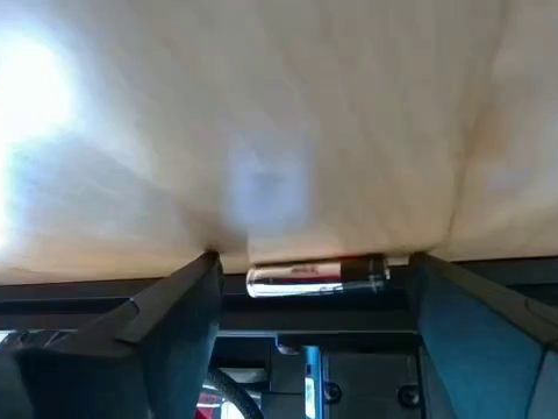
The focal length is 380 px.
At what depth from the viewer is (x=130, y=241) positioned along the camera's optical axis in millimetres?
111

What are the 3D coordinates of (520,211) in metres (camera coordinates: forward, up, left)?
(0.084, 0.000, -0.054)

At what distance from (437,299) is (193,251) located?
70mm

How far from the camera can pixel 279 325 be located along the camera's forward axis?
123 millimetres

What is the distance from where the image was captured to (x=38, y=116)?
61 mm

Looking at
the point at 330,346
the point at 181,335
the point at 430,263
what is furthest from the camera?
the point at 330,346

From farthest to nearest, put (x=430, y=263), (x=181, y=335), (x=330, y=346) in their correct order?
1. (x=330, y=346)
2. (x=430, y=263)
3. (x=181, y=335)

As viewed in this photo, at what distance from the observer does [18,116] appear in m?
0.061

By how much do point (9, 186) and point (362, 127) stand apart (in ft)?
0.251

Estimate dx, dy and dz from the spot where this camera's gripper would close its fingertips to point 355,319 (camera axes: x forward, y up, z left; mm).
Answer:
(10, -16, -13)

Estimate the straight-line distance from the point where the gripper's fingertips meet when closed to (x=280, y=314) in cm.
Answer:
2.5

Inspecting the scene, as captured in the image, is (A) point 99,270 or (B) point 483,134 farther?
(A) point 99,270

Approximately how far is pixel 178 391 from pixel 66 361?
1.59 inches

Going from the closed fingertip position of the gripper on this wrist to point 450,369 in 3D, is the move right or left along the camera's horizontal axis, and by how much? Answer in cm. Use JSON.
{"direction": "right", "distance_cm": 2.8}

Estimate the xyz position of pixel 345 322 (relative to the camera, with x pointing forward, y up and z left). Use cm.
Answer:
(11.9, -3.6, -2.1)

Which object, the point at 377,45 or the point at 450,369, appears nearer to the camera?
the point at 377,45

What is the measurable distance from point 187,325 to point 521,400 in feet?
0.207

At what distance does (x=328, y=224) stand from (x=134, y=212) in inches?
1.87

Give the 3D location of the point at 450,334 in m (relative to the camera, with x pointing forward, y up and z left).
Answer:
(0.085, -0.028, -0.039)

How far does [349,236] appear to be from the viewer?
100 millimetres

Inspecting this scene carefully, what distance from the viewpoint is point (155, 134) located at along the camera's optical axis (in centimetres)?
6.3

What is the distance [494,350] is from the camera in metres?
0.071

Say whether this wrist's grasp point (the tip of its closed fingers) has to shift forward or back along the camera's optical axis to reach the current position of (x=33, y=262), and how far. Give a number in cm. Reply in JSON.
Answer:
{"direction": "forward", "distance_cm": 2.6}

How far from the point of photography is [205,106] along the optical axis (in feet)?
0.185

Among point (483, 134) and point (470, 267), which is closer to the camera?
point (483, 134)

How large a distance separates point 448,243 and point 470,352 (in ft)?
0.105

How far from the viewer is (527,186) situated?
74mm
